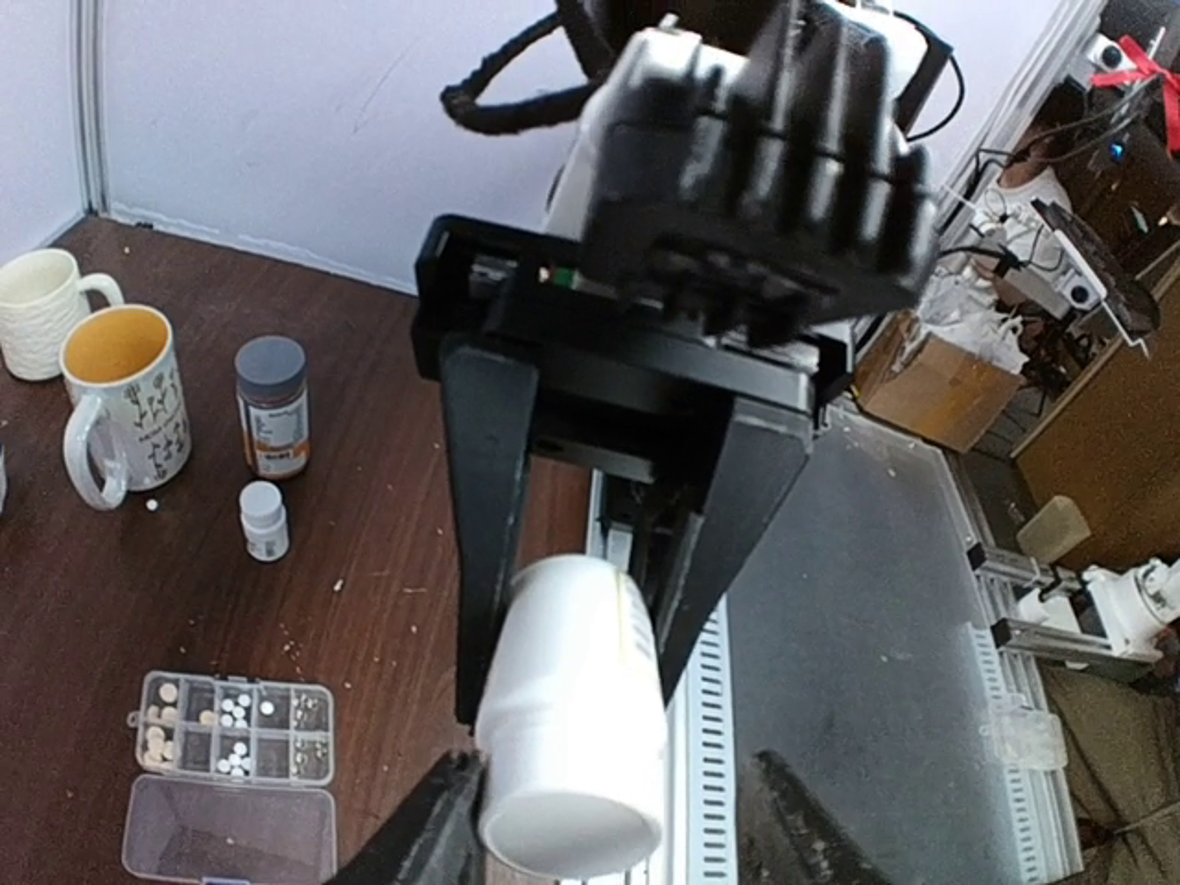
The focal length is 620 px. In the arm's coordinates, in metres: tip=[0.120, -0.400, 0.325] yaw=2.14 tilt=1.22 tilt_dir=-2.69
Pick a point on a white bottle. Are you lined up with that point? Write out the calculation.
White bottle: at (264, 515)
Where the gripper would land if lowered vertically: (613, 782)
Error right in the picture ≈ -0.160 m
Error up in the picture ≈ 0.203 m
Picture right, in the arm's axes = (cos(yaw), sin(yaw)) = (cos(2.14), sin(2.14)) = (-0.539, 0.842)
Picture up, in the arm's axes = (-sin(yaw), cos(yaw)) = (-0.842, -0.539)
Move = error right × picture right + error up × picture up = -0.160 × (-0.539, 0.842) + 0.203 × (-0.842, -0.539) = (-0.085, -0.244) m
Goal = tip + move = (0.120, -0.400) + (-0.085, -0.244) = (0.035, -0.644) m
Length of the move = √((-0.085)² + (-0.244)²) = 0.258 m
Lined up (within 0.02 m)? 0.258 ≥ 0.02, so no
